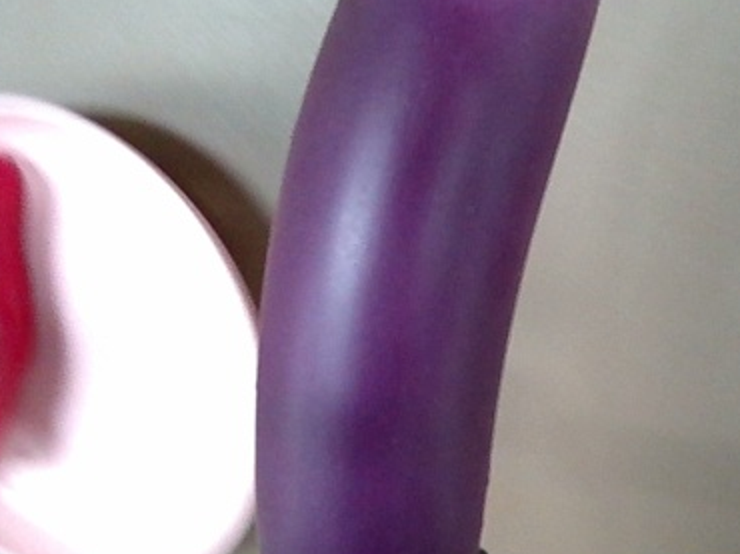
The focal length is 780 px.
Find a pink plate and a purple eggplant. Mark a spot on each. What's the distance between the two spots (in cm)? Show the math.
Pink plate: at (113, 495), depth ≈ 32.6 cm
Purple eggplant: at (433, 115), depth ≈ 9.3 cm
Offset across the image ≈ 16.4 cm
Depth offset = 32.6 − 9.3 = 23.3 cm
Distance = √(offset across the image² + depth offset²) = √(16.4² + 23.3²) = 28.5 cm
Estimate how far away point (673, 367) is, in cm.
24.4
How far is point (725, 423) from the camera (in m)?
0.244
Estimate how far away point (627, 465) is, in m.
0.258
